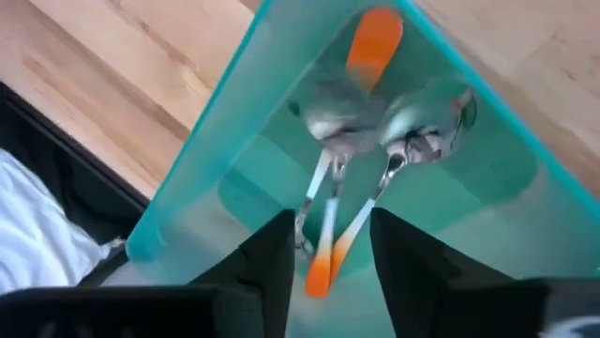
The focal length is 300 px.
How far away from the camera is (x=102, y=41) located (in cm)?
19.0

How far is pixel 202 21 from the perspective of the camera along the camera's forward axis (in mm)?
157

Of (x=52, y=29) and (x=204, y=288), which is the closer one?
(x=204, y=288)

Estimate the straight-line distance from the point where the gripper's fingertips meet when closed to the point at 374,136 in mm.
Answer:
56

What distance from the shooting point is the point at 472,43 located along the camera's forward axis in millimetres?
118

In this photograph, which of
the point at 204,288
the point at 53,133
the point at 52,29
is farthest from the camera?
the point at 53,133

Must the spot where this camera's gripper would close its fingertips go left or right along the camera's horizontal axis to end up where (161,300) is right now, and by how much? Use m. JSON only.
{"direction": "left", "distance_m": 0.027}

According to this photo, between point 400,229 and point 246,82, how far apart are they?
118 millimetres

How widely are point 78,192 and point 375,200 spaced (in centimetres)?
54.8

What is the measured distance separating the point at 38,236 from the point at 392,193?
26.31 inches

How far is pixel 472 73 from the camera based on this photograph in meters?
0.12

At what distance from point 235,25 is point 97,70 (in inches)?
4.69

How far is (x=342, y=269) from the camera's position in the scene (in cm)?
21.3

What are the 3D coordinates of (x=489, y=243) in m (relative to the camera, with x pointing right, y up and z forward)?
(0.098, -0.039, 0.160)

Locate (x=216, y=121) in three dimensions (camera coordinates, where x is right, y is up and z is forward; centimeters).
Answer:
(-5.5, 2.9, 18.6)

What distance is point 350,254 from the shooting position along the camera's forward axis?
20.4 centimetres

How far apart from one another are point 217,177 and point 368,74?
0.414ft

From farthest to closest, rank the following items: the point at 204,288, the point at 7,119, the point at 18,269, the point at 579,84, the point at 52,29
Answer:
the point at 18,269, the point at 7,119, the point at 52,29, the point at 579,84, the point at 204,288

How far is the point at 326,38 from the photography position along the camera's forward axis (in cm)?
13.7

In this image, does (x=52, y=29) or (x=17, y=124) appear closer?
(x=52, y=29)

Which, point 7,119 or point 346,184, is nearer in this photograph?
point 346,184

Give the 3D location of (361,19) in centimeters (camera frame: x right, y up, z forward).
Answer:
(2.3, 6.3, 12.8)

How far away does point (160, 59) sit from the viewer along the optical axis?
0.589 ft

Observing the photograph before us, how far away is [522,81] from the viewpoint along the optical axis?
0.386 feet

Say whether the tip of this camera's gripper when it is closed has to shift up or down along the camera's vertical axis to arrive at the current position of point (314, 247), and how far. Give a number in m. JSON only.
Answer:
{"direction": "down", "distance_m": 0.033}

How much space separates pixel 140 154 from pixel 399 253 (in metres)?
0.22

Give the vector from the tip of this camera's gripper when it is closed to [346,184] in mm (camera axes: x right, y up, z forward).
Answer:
(13, 10, 65)
